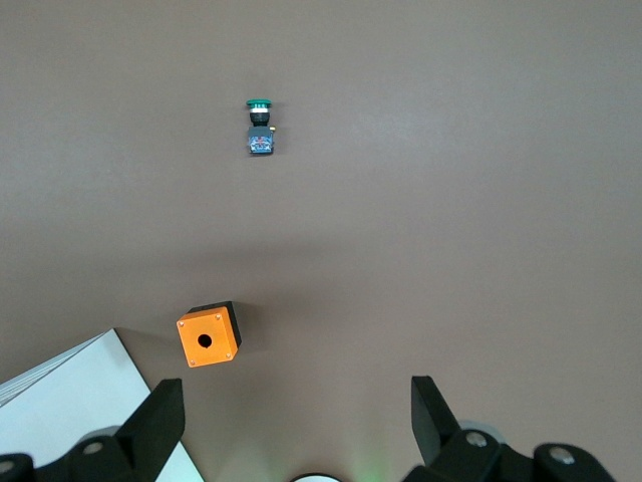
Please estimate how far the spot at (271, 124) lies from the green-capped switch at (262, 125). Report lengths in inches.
approximately 0.7 inches

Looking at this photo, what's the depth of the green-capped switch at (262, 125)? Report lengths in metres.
approximately 0.589 metres

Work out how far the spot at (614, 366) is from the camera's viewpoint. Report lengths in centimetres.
approximately 65.3 centimetres

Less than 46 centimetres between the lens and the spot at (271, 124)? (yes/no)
no

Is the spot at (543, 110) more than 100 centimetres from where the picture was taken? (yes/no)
no

